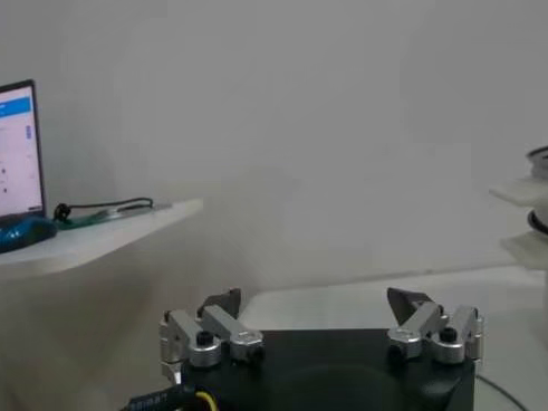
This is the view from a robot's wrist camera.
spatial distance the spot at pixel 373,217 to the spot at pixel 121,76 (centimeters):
57.1
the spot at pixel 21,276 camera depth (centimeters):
34.4
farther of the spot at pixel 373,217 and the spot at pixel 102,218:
spot at pixel 373,217
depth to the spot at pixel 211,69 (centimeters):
70.7
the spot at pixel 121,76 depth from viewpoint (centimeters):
75.2
